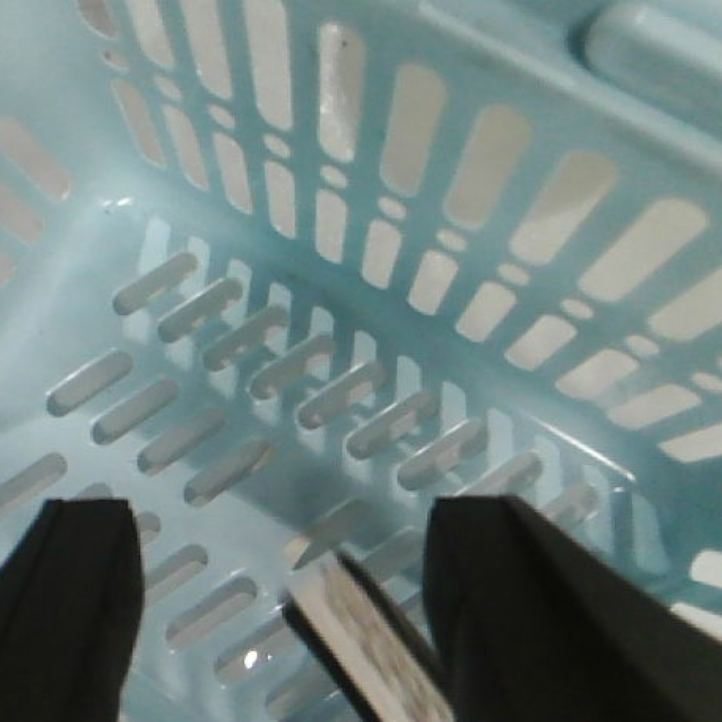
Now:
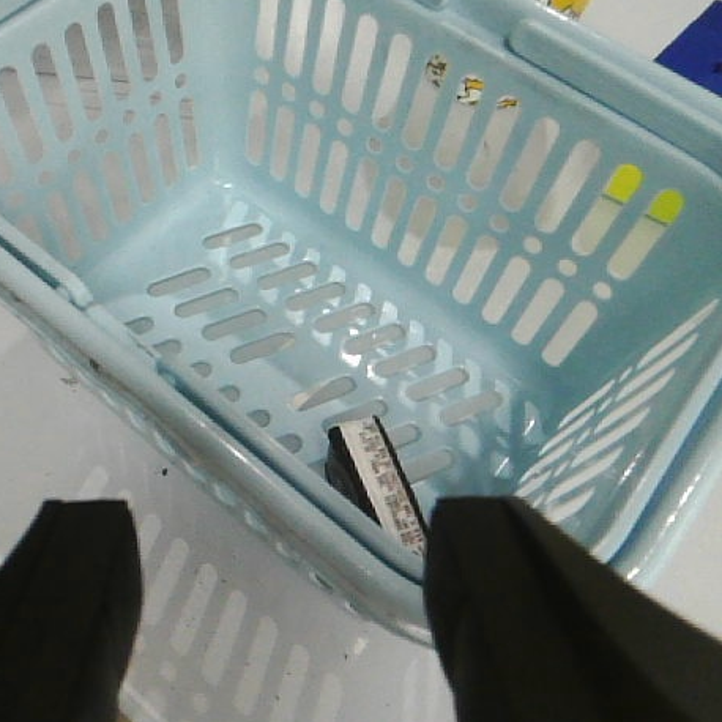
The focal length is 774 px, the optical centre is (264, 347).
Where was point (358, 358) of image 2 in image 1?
[371, 464]
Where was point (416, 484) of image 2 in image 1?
hidden
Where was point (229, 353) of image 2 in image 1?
[181, 492]
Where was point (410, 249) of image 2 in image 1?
[427, 297]
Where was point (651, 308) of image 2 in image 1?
out of view
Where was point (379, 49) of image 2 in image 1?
[303, 47]
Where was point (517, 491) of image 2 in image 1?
hidden
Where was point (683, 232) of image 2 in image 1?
out of view
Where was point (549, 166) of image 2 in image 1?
[684, 261]
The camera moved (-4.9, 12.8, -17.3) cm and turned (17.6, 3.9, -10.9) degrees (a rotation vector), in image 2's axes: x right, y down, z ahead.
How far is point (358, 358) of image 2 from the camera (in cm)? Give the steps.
Same point in image 1: (371, 464)
Lens distortion: small
With the camera's turn undone = (371, 464) rotated by (-17.6, -3.9, 10.9) degrees = (275, 740)
Parallax in y = 740 - 358 = 382 px
Pixels from centre = 740 - 347 = 393 px
Depth = (focal length × move down - pixels from centre × move ahead) / parallax = (774 × 12.8 - 393 × (-17.3)) / 382 = (9907.2 - (-6798.9)) / 382 = 16706.1 / 382 = 43.7 cm
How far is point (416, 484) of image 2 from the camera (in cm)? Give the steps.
Same point in image 1: hidden, so can't triangulate
Estimated depth ≈ 39.9 cm
